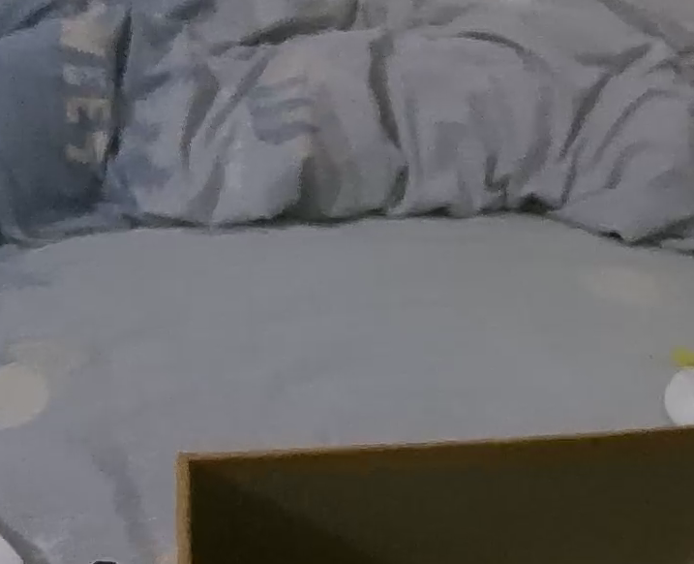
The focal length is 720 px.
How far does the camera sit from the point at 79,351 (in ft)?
1.841

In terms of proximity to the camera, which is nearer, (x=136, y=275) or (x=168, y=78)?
(x=136, y=275)

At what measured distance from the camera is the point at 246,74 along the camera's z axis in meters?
0.911

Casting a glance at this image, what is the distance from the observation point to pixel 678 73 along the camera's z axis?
103.6 centimetres

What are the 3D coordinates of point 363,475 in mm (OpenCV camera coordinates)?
(6, 77, 286)

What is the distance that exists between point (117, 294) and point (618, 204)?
0.633 m

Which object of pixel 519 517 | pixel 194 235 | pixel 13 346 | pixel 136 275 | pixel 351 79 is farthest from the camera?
pixel 351 79

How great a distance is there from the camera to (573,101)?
974mm

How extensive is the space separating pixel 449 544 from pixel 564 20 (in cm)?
95.0

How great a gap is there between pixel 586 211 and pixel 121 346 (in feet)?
2.077

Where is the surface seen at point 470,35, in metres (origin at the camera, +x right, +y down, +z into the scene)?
(0.180, -0.374, 1.038)

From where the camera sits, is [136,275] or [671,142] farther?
[671,142]

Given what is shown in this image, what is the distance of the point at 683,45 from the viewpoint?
1107 millimetres

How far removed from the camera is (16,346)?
56.1 centimetres

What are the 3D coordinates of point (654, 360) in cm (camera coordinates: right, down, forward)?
(28.1, 6.5, 62.1)

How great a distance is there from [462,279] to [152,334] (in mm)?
320

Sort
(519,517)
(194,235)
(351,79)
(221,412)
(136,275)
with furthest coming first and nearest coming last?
(351,79)
(194,235)
(136,275)
(221,412)
(519,517)

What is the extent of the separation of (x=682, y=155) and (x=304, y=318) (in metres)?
0.607

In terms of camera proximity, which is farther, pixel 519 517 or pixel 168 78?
pixel 168 78

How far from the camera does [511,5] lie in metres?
1.083

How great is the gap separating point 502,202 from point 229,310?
17.95 inches

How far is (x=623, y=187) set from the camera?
36.16 inches

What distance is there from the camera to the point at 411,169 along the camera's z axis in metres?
0.911
